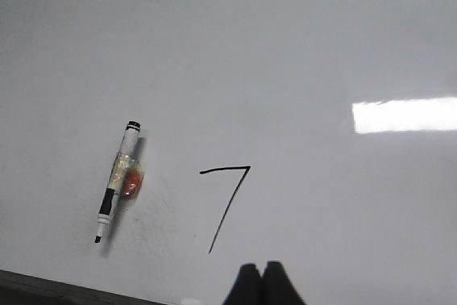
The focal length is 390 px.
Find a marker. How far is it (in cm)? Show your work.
Location: (124, 156)
Edges: (95, 242), (136, 122)
Size in pixels = √((136 - 95)² + (242 - 122)²) = 127 px
Actual size ≈ 13.6 cm
Distance from the camera = focal length × actual size / size in pixels = 390 × 13.6 / 127 = 41.8 cm
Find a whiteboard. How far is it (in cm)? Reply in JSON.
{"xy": [388, 226], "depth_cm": 32.7}
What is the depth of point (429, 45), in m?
0.365
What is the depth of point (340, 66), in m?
0.394
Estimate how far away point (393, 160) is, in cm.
34.4
